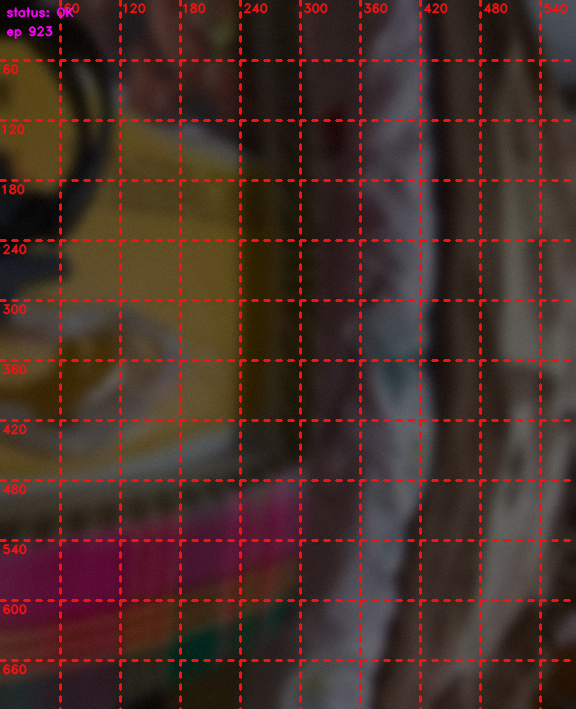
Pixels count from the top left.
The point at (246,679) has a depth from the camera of 21 inches.
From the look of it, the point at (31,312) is 5 inches from the camera.
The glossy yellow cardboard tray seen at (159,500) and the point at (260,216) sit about 6 inches from each other.
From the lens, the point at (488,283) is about 28 inches away.
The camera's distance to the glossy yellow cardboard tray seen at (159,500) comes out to 8 inches.
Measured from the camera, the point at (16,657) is 7 inches away.
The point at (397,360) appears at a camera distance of 20 inches.
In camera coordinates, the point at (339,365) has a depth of 20 inches.
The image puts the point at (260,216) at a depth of 10 inches.
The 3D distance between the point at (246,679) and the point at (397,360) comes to 16 inches.
